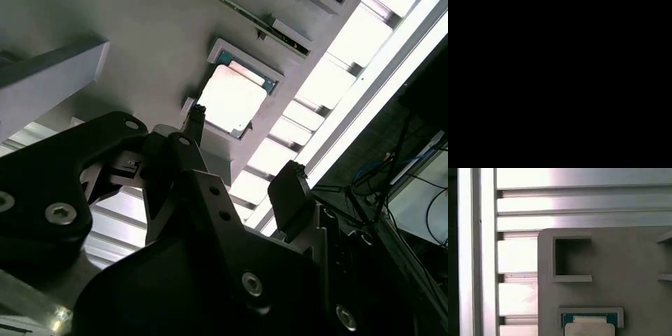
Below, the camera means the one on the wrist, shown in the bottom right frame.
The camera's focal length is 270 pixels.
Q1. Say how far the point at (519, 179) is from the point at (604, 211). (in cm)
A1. 8.6

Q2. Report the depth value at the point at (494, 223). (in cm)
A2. 25.6

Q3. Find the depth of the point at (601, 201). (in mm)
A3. 251

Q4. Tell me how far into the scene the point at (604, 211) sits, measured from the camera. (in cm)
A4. 25.0

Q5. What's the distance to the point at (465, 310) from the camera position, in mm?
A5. 252

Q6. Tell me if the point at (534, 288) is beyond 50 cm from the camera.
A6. nope

